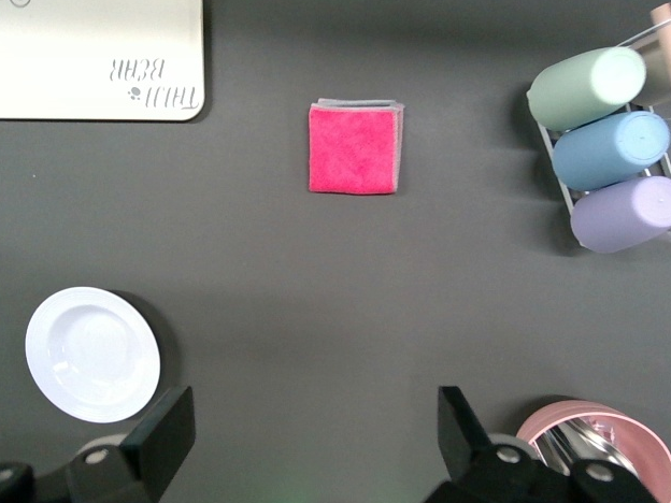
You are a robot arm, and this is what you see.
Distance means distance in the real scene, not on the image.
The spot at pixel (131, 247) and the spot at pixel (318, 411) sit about 386mm from each other.
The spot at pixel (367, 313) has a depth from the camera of 614mm.
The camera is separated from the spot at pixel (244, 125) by 590mm.
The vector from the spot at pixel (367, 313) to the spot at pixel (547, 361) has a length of 269mm.
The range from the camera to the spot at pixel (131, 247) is 641mm.
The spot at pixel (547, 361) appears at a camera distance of 595mm.
